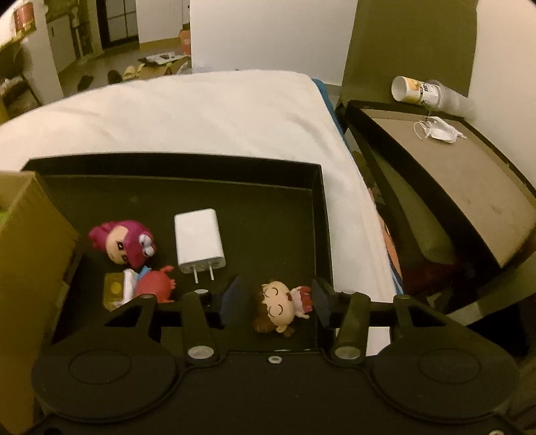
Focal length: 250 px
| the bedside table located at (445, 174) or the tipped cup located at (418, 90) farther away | tipped cup |
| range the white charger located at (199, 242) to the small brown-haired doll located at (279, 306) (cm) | 8 |
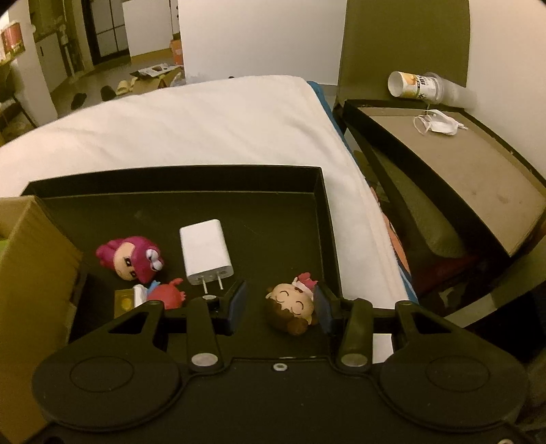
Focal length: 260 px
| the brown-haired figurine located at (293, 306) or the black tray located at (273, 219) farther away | black tray |
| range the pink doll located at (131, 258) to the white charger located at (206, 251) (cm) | 6 |
